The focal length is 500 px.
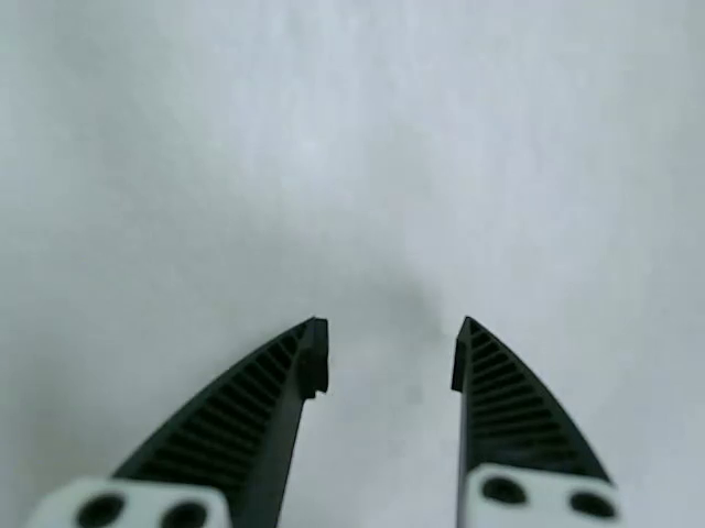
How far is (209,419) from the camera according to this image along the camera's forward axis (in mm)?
94

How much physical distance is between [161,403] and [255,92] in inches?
3.78

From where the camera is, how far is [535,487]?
7.3 cm

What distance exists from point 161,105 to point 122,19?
0.026 metres

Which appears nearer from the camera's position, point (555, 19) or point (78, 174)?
point (555, 19)

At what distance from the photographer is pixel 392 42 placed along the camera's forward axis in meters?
0.132

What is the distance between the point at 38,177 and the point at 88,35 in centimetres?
4.4

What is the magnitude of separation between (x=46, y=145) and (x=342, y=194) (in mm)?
90

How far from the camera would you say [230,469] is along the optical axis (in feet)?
0.278

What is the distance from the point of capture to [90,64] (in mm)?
144

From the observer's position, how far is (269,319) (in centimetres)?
14.4

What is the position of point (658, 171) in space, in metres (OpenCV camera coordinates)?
(0.077, -0.023, 0.126)

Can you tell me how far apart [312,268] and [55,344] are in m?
0.085

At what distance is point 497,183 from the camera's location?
132 mm

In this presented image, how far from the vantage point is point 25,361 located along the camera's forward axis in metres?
0.157

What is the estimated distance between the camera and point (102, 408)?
15.5cm

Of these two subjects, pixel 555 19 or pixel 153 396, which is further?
pixel 153 396

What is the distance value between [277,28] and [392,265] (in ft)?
0.237

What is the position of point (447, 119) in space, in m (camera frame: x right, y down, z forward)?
(0.025, -0.038, 0.132)

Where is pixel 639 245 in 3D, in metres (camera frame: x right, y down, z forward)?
(0.074, -0.005, 0.129)
